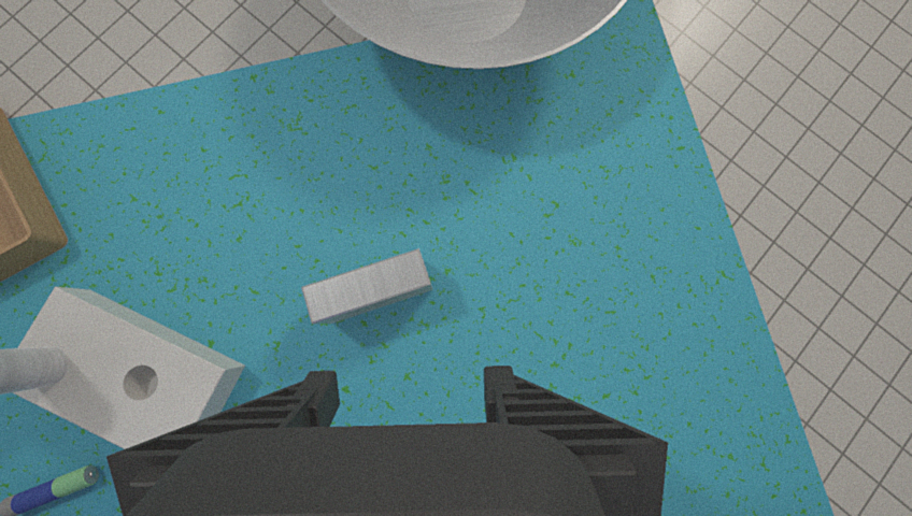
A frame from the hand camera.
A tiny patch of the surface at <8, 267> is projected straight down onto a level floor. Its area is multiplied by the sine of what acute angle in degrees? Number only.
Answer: 0
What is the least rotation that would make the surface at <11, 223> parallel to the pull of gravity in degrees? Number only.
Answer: 90
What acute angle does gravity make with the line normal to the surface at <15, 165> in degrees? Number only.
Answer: 90
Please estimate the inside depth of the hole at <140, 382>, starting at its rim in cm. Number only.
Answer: 1.2
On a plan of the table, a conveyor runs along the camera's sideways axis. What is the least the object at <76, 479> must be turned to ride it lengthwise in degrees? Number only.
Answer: 22
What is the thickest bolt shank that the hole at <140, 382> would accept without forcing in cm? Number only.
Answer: 1.8
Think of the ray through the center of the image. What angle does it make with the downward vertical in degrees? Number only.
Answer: 8
